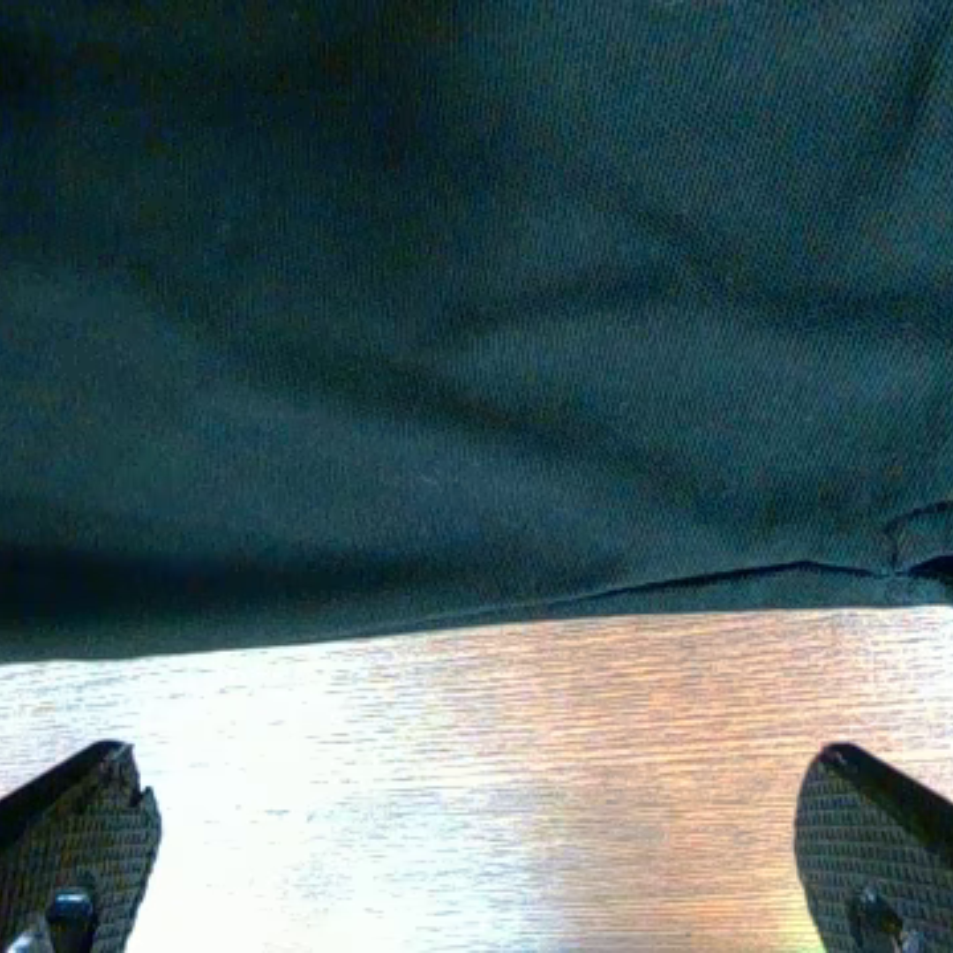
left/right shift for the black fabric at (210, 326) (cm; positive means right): -5
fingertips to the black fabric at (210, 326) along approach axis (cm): 10
